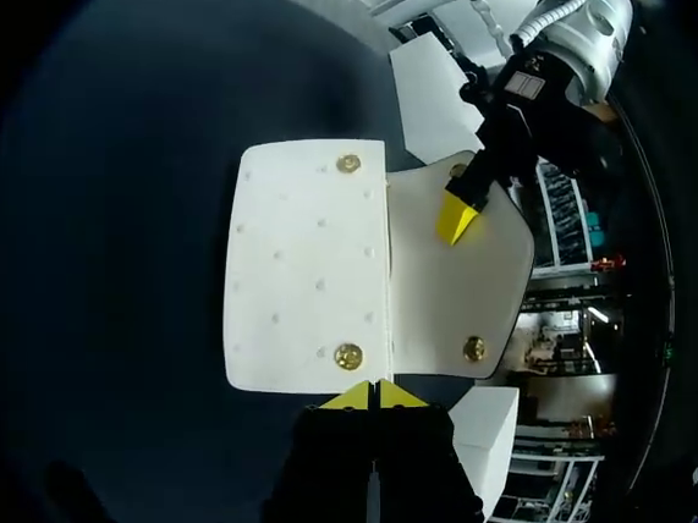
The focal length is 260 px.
From the look of it, the surface at x=474, y=191 is seventeen centimetres from the camera.
For the surface at x=448, y=100 versus the surface at x=267, y=485, closer to the camera is the surface at x=267, y=485.
In camera coordinates, the surface at x=339, y=193 has a depth of nineteen centimetres.
